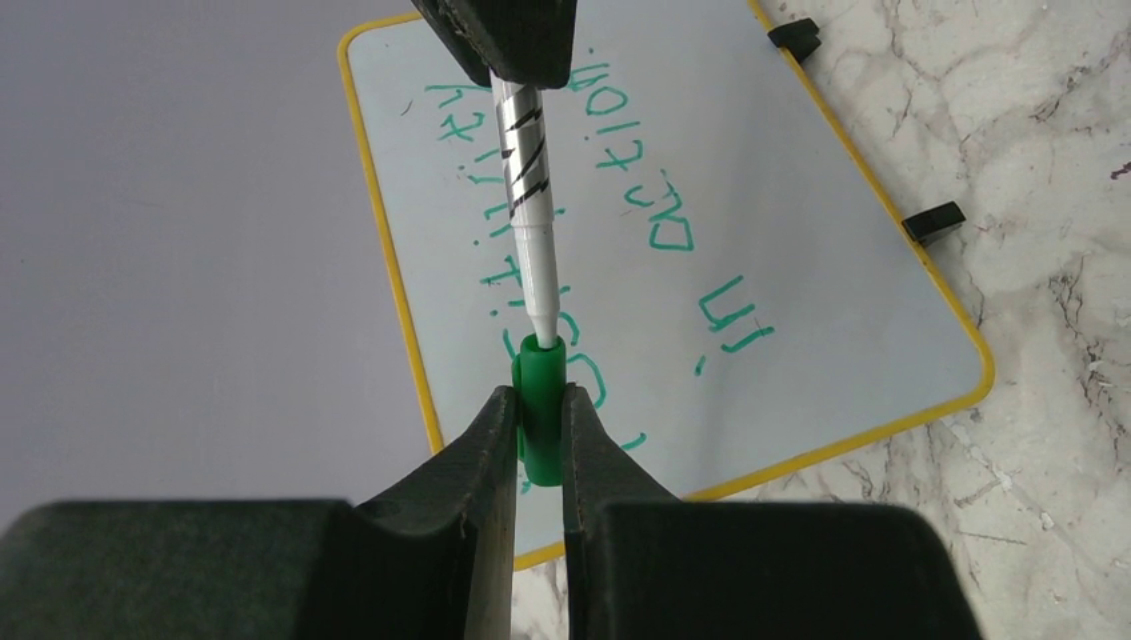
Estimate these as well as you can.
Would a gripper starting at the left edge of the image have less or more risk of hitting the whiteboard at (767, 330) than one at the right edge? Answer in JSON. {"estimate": "less"}
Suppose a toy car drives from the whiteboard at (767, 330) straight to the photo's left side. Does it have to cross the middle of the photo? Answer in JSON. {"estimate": "yes"}
